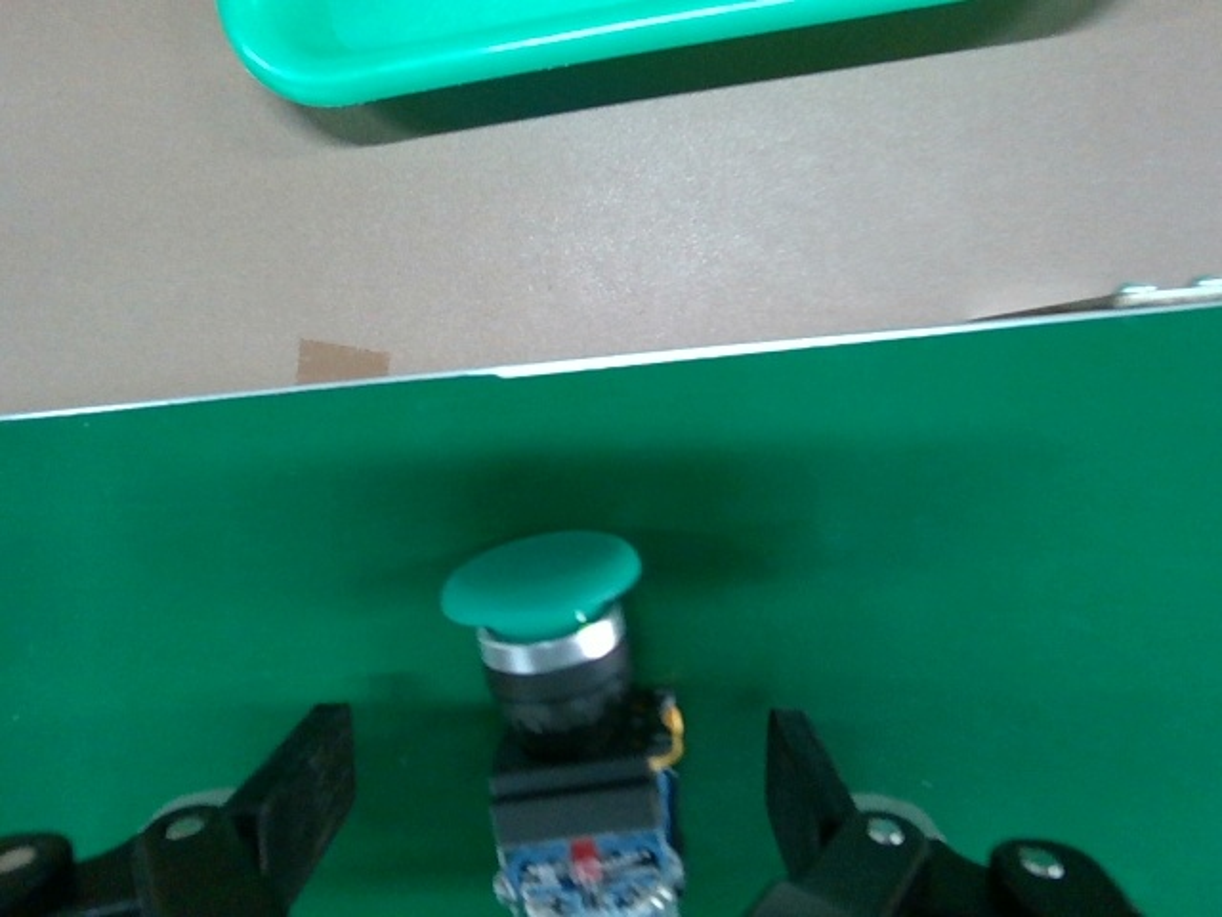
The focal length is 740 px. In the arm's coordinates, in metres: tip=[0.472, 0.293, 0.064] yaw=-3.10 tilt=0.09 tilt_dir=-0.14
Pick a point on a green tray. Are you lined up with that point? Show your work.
Green tray: pixel (325, 52)
Going straight down, the gripper lands at: (566, 730)
Gap right in the picture ~ -0.073 m
Gap up in the picture ~ 0.170 m
Picture right, in the arm's axes = (cos(yaw), sin(yaw)) = (cos(-3.10), sin(-3.10)) = (-0.999, -0.042)
Picture up, in the arm's axes = (-sin(yaw), cos(yaw)) = (0.042, -0.999)
Move = gap right * picture right + gap up * picture up = -0.073 * (-0.999, -0.042) + 0.170 * (0.042, -0.999) = (0.080, -0.167) m
Target = tip + move = (0.472, 0.293) + (0.080, -0.167) = (0.552, 0.126) m
Distance to move = sqrt(0.080**2 + (-0.167)**2) = 0.185 m
Lined up (within 0.02 m)? 0.185 >= 0.02, so no
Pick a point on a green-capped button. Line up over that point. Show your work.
Green-capped button: pixel (531, 591)
Going straight down, the gripper lands at: (566, 730)
Gap right in the picture ~ -0.003 m
Gap up in the picture ~ 0.037 m
Picture right, in the arm's axes = (cos(yaw), sin(yaw)) = (cos(-3.10), sin(-3.10)) = (-0.999, -0.042)
Picture up, in the arm's axes = (-sin(yaw), cos(yaw)) = (0.042, -0.999)
Move = gap right * picture right + gap up * picture up = -0.003 * (-0.999, -0.042) + 0.037 * (0.042, -0.999) = (0.005, -0.037) m
Target = tip + move = (0.472, 0.293) + (0.005, -0.037) = (0.477, 0.256) m
Distance to move = sqrt(0.005**2 + (-0.037)**2) = 0.037 m
Lined up before the move (within 0.02 m)? 0.037 >= 0.02, so no
